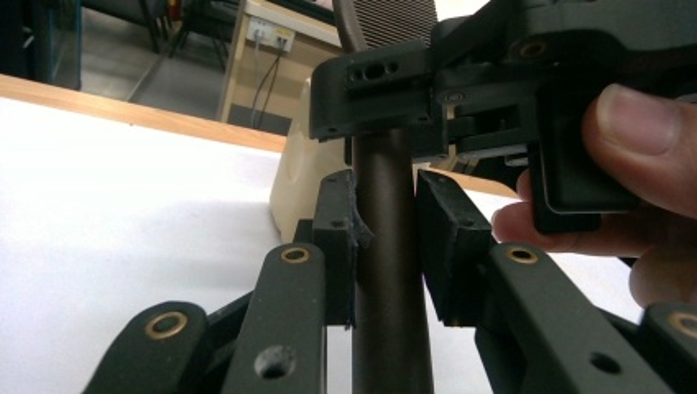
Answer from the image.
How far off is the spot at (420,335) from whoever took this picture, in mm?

78 mm

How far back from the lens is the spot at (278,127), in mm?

1529 mm

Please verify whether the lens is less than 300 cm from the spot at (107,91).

Yes

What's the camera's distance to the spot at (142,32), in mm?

3189 mm

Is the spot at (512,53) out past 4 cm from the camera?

Yes

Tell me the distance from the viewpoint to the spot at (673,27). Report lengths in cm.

7.1 cm

